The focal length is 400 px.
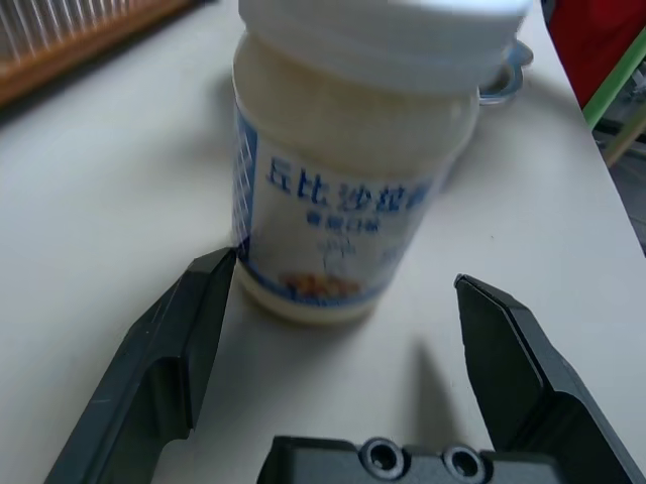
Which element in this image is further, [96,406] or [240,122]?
[240,122]

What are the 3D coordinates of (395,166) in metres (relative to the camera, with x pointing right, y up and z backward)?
(0.014, 0.015, -0.077)

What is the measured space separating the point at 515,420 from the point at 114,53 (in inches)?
10.16

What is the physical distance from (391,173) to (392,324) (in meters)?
0.065

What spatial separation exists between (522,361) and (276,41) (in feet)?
0.249

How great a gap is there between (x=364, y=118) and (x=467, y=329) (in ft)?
0.203

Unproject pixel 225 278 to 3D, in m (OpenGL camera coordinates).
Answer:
(-0.025, -0.009, -0.102)

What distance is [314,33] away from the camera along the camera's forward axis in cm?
6.1

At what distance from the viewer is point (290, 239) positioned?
94 mm

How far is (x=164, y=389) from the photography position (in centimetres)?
7.0

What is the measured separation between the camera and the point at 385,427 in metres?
0.108

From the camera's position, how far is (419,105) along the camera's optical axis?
0.071m

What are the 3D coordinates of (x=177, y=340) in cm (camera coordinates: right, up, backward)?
(-2.6, -1.8, -7.0)

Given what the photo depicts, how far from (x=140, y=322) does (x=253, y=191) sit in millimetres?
37

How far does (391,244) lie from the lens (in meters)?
0.099

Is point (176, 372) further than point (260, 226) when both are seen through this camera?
No

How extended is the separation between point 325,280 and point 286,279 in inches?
0.42

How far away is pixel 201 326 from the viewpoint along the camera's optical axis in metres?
0.077

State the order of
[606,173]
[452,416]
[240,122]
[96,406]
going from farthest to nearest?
[606,173], [452,416], [240,122], [96,406]

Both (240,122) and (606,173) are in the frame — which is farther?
(606,173)

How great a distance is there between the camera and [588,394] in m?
0.071

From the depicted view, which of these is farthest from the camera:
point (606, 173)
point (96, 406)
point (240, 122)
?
point (606, 173)

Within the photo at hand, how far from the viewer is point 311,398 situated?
11.0cm
